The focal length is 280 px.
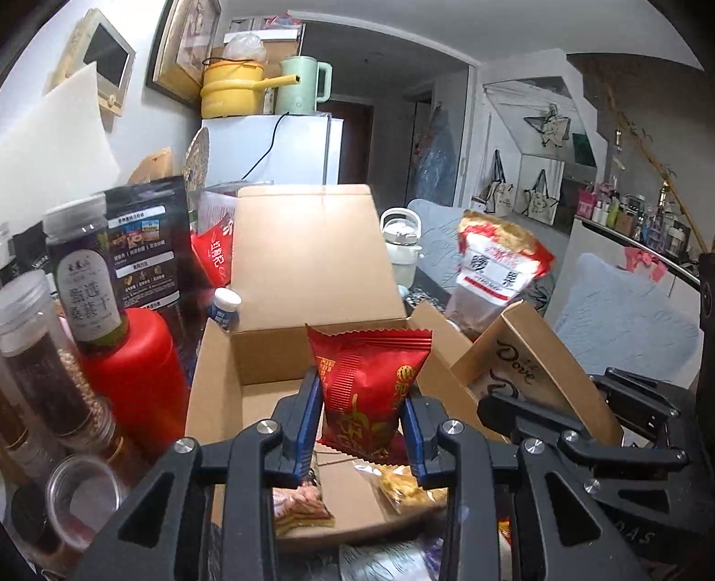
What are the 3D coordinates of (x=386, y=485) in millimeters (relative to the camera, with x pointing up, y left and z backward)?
(-175, -27, -205)

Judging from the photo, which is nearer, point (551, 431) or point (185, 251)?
point (551, 431)

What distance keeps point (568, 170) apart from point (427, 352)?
2969mm

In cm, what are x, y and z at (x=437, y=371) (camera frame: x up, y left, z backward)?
(-9.6, -9.6, -31.3)

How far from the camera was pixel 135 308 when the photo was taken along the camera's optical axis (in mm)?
211

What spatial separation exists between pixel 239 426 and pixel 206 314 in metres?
0.147

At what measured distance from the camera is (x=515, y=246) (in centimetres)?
37.8

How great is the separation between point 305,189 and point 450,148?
190.6 centimetres

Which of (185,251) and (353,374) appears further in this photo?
(185,251)

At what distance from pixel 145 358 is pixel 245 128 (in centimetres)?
88.3

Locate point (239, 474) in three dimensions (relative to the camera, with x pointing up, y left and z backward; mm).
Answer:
(-46, 30, -55)

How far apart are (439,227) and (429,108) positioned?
244.4 cm

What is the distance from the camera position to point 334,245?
0.401 metres

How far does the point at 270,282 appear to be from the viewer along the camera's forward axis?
0.347 m

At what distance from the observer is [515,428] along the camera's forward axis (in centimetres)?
9.2

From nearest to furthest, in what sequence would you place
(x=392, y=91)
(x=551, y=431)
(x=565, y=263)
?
(x=551, y=431) → (x=565, y=263) → (x=392, y=91)

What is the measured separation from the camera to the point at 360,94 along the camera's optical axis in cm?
306.1

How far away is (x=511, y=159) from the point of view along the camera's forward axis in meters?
1.850

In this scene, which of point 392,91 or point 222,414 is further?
point 392,91

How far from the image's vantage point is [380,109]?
321.5 cm

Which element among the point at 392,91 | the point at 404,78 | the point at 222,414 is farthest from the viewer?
the point at 392,91

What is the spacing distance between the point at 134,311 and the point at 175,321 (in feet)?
0.261

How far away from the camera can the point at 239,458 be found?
2.39 inches
